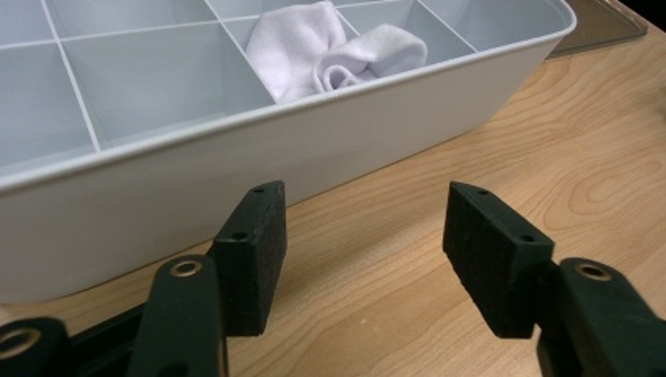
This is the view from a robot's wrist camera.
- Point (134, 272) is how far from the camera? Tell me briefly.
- Somewhere near 0.178 m.
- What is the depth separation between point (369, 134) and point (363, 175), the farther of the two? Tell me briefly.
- 0.051 m.
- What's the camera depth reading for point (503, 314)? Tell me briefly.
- 0.074 m from the camera.
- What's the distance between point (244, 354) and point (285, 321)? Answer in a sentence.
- It comes to 0.028 m.
